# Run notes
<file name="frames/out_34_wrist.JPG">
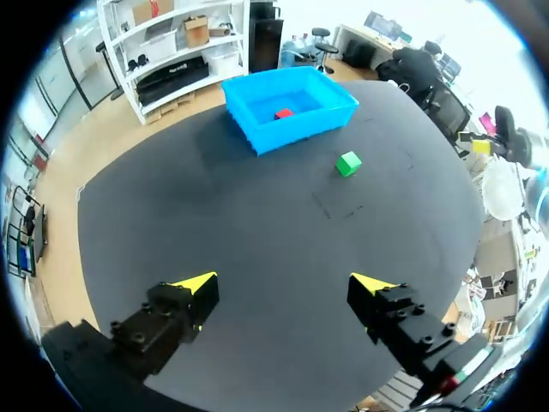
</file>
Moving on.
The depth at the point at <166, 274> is 0.216 m.
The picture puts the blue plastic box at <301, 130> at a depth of 0.297 m.
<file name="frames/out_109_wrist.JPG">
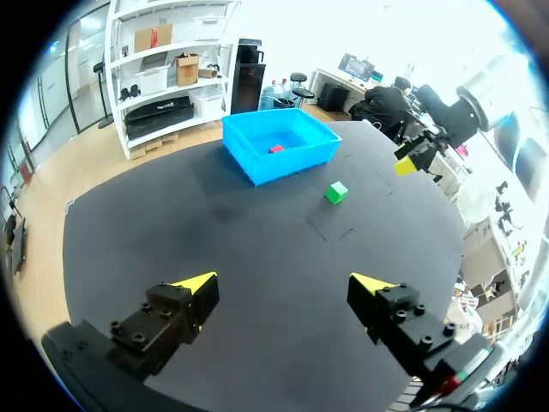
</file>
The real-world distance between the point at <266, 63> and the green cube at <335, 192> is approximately 2.160 m.
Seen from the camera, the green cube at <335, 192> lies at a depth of 0.333 m.
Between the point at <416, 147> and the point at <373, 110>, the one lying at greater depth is the point at <373, 110>.
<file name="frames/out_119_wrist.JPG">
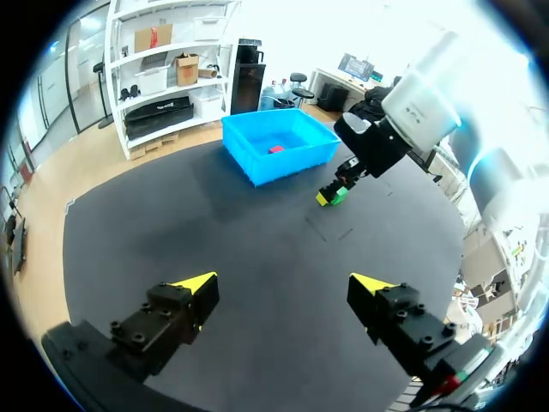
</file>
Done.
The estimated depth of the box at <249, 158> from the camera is 0.306 m.
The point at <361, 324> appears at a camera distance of 0.215 m.
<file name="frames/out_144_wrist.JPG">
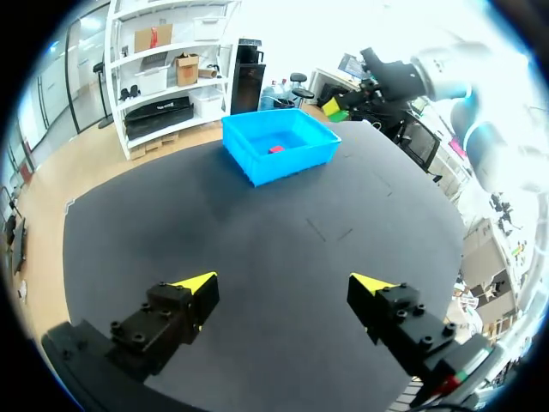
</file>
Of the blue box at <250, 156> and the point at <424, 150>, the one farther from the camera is the point at <424, 150>.
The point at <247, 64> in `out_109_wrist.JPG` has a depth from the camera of 1.376 m.
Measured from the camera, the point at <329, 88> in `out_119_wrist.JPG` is 2.239 m away.
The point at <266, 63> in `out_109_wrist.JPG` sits 1.616 m from the camera.
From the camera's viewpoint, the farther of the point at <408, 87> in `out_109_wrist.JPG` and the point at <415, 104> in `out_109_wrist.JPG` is the point at <415, 104> in `out_109_wrist.JPG`.
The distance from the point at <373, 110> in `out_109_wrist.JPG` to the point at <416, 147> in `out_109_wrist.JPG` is 1.690 m.
